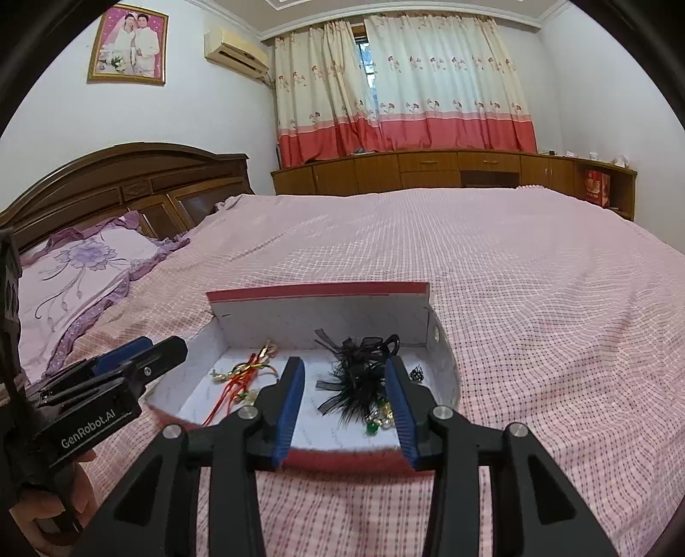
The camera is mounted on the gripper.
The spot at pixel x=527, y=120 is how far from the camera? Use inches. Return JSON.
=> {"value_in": 62.9}
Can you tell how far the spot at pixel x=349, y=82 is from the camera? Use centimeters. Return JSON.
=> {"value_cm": 181.3}
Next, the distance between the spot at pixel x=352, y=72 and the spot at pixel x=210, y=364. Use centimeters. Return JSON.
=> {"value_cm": 264.1}
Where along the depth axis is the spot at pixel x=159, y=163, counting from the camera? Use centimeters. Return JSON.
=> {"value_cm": 95.7}
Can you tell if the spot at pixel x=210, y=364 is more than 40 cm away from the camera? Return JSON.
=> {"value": false}
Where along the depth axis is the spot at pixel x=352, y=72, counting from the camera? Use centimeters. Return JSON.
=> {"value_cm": 177.0}
